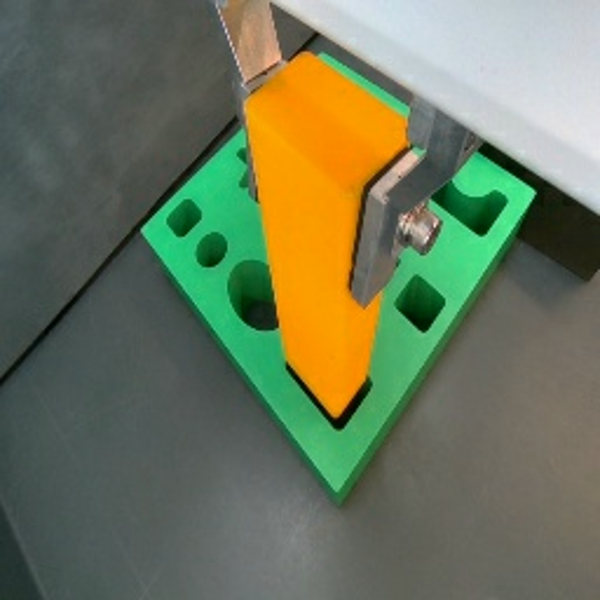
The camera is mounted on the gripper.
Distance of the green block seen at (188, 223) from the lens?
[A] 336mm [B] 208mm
A

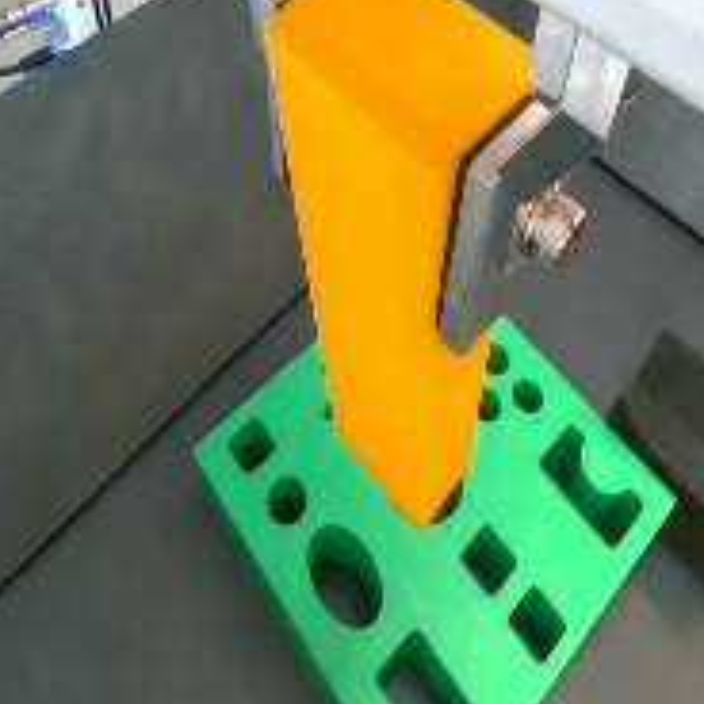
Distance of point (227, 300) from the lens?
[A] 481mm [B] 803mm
A

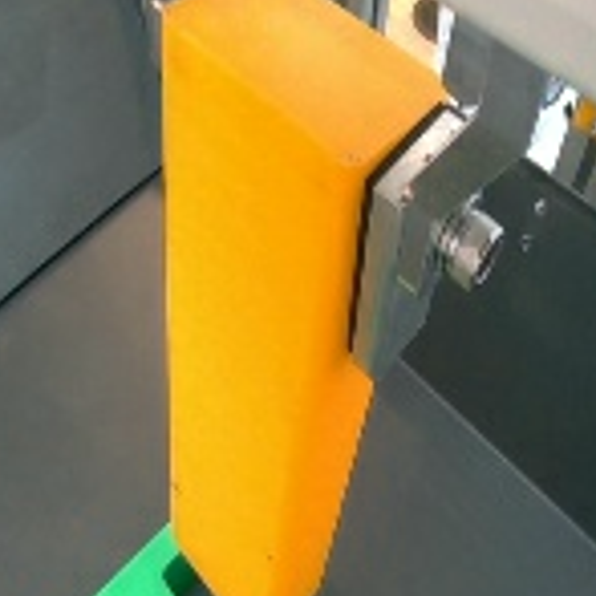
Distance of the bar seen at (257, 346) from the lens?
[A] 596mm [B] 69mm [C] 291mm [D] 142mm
D

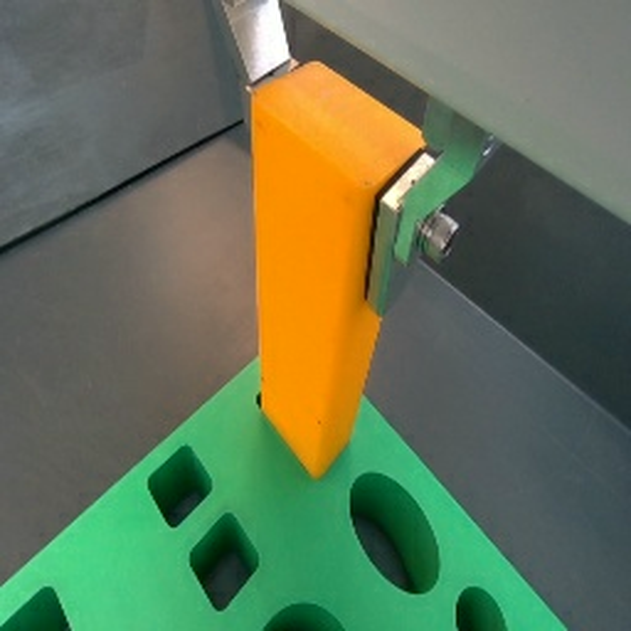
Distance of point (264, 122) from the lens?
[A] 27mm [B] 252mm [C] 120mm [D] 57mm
C

